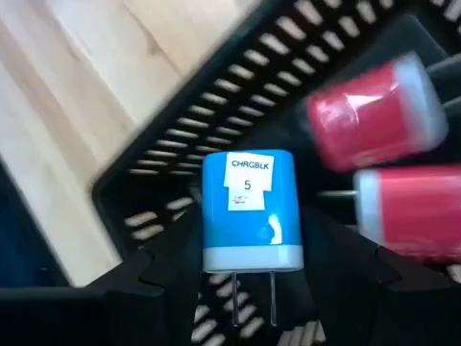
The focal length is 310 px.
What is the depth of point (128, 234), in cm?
13.8
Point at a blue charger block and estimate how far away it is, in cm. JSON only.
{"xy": [250, 197], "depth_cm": 10.5}
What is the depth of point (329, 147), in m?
0.11
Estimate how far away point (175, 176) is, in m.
0.16
